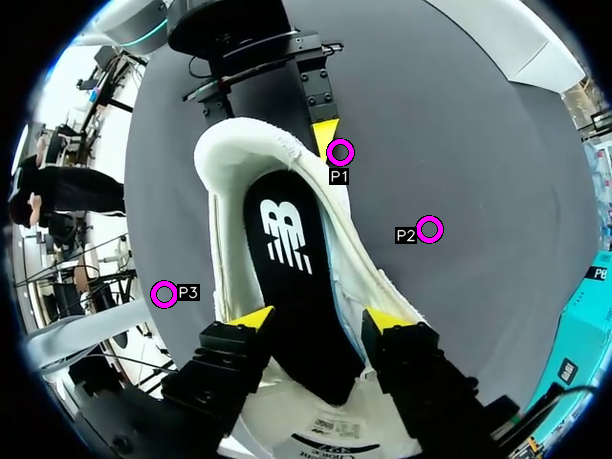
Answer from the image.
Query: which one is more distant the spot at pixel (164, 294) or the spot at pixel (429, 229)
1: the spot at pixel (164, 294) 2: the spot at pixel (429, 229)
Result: 1
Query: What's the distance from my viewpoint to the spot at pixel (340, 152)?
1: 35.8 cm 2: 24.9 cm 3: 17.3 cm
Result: 3
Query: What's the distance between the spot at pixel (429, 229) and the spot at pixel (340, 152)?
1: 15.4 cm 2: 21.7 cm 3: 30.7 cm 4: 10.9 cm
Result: 4
